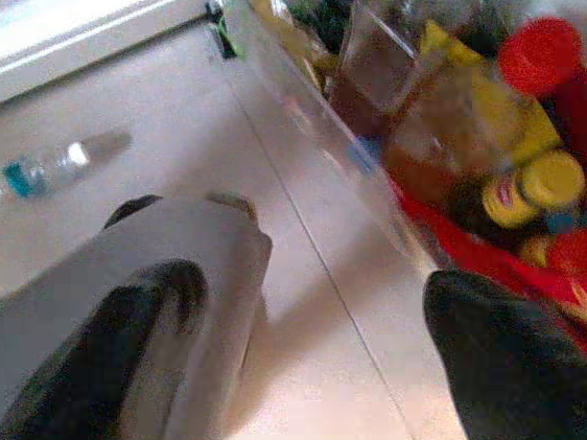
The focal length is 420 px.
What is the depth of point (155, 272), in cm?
9.0
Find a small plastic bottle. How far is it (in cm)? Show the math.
Position in the image: (41, 172)
Opposite edges: (47, 149), (59, 188)
Size in the image = sqrt((59 - 47)^2 + (188 - 149)^2) = 41 px
True size: about 5.6 cm
Depth = focal length * true size / size in the image = 420 * 5.6 / 41 = 57.4 cm
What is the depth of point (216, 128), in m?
0.59
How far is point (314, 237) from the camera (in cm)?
58.7
